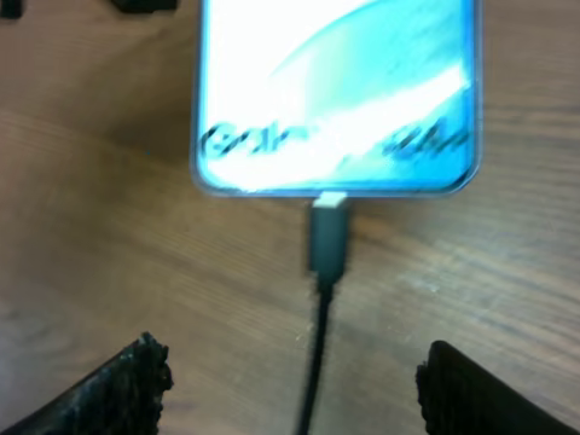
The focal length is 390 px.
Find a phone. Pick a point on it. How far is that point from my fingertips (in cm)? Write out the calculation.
Where the fingertips would meet: pixel (300, 359), depth: about 9.5 cm
Phone: pixel (337, 92), depth: about 10.3 cm
Forward = object depth - fingertip depth = 10.3 - 9.5 = 0.8 cm
Right of the fingertips: about 1.0 cm
Down from the fingertips: about -6.7 cm
Total distance = sqrt(forward^2 + right^2 + down^2) = sqrt(0.8^2 + 1.0^2 + (-6.7)^2) = 6.8 cm
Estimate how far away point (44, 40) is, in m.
0.41
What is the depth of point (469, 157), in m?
0.10
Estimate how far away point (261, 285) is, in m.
0.28
